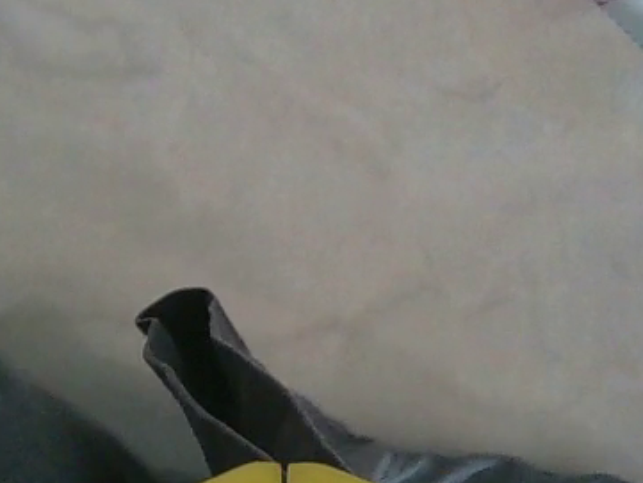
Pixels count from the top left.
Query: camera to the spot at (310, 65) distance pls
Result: Roughly 373mm.
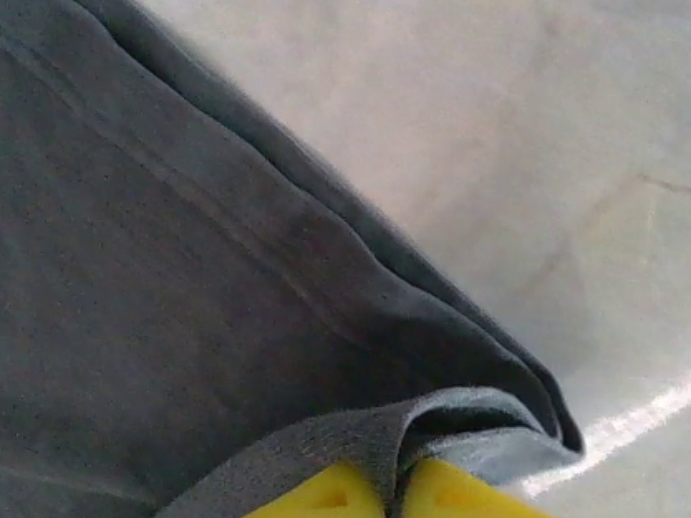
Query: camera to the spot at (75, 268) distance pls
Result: Roughly 172mm.
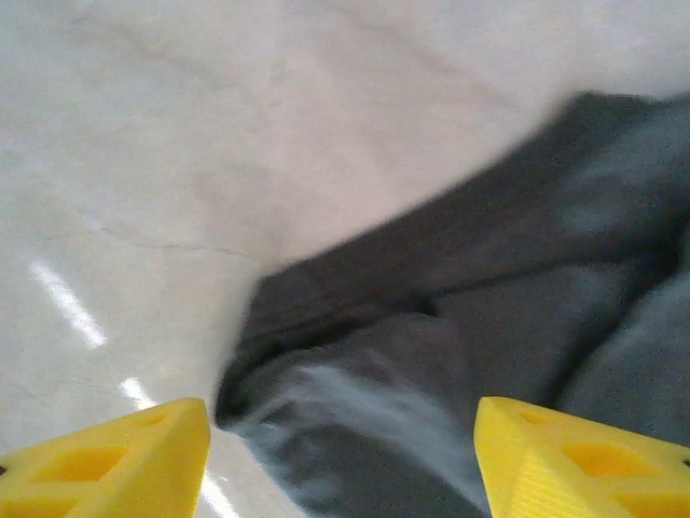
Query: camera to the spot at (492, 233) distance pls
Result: Roughly 190mm.
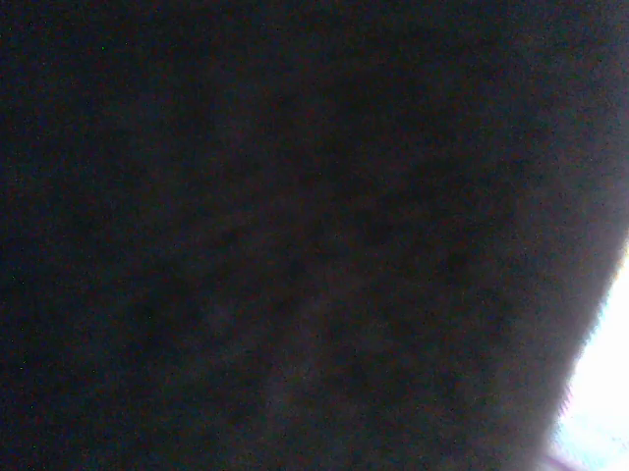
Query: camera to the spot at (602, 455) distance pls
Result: Roughly 585mm.
